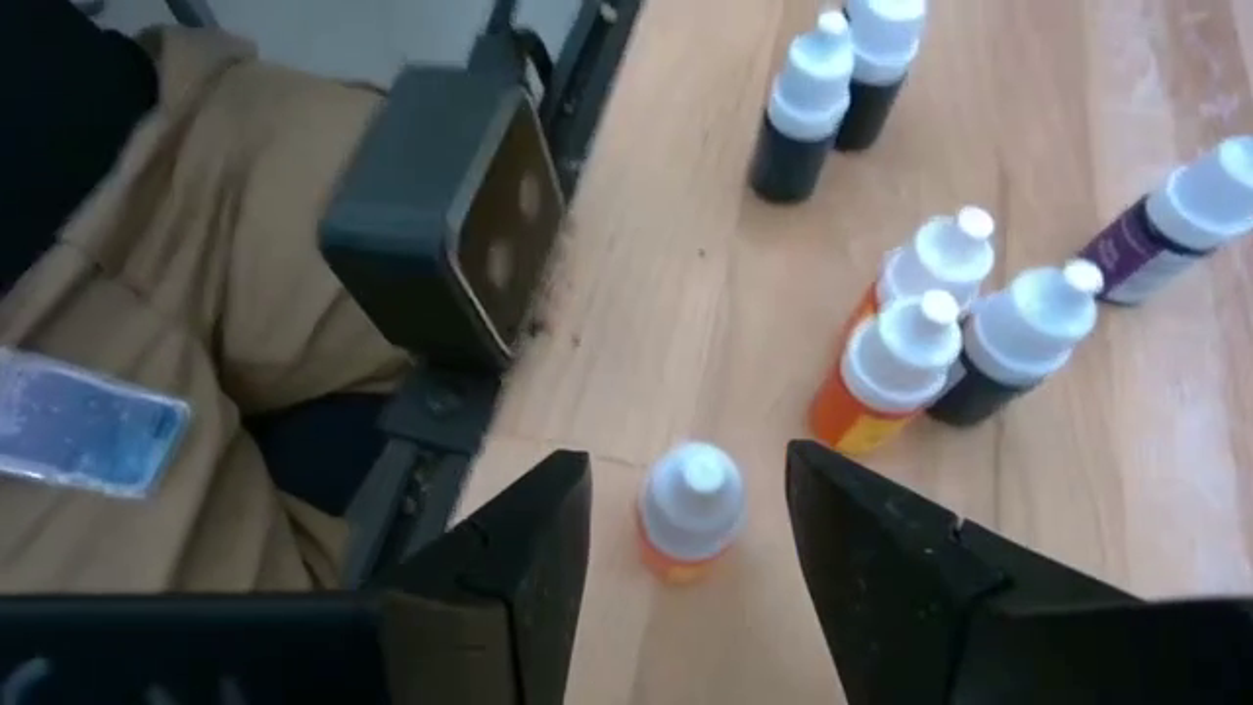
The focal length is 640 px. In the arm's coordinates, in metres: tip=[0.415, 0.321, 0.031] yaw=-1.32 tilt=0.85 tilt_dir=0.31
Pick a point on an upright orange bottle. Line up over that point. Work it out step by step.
Upright orange bottle: at (684, 514)
Going straight down, the gripper lands at: (692, 464)
Error right in the image: about -0.002 m
Error up in the image: about -0.011 m
Image right, in the arm's axes = (cos(yaw), sin(yaw)) = (cos(-1.32), sin(-1.32)) = (0.248, -0.969)
Image up, in the arm's axes = (-sin(yaw), cos(yaw)) = (0.969, 0.248)
Move = error right * image right + error up * image up = -0.002 * (0.248, -0.969) + (-0.011) * (0.969, 0.248) = (-0.011, -0.001) m
New position = tip + move = (0.415, 0.321) + (-0.011, -0.001) = (0.404, 0.320) m
Length of the move = sqrt((-0.011)^2 + (-0.001)^2) = 0.011 m
Lined up before moving (within 0.02 m)? 0.011 < 0.02, so yes
